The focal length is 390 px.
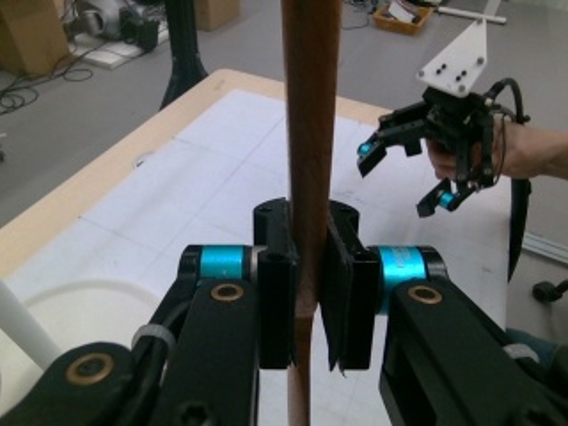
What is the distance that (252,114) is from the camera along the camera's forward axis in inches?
26.67

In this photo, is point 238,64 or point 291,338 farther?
point 238,64

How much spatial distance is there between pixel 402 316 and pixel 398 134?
0.38 meters

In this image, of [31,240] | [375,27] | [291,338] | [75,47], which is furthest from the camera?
[375,27]

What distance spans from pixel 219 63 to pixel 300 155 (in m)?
2.38

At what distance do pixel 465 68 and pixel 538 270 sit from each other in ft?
4.02

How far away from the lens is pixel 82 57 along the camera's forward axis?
2.10 metres

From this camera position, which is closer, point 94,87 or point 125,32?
point 94,87

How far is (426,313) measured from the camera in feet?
0.22

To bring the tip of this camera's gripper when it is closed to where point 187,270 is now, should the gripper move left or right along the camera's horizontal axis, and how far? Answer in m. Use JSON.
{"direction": "left", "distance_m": 0.026}

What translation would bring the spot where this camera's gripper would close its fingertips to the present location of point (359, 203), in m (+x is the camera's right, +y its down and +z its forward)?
(0.097, -0.019, 0.417)

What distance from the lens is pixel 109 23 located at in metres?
2.17

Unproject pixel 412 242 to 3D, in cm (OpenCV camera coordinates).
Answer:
(15.9, 3.6, 48.6)

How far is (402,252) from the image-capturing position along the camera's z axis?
0.08 m

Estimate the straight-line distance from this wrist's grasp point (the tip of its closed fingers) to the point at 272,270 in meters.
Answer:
0.04

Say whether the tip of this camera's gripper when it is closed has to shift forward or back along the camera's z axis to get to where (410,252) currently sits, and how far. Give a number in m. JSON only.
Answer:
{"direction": "back", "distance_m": 0.028}

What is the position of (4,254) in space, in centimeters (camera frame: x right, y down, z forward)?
(-33.7, 5.0, 44.3)

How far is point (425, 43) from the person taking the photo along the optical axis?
260.7cm

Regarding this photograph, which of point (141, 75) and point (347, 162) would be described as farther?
point (141, 75)

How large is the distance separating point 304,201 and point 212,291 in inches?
1.06

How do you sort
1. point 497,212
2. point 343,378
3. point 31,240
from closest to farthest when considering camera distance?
point 343,378 → point 31,240 → point 497,212

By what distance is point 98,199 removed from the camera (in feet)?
1.71

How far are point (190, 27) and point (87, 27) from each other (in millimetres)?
1187

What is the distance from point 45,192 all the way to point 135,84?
0.86m

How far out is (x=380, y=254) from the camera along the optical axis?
83 millimetres

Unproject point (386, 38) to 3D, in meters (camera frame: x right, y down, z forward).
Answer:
(0.691, -1.192, 2.639)

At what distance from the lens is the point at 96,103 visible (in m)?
1.84
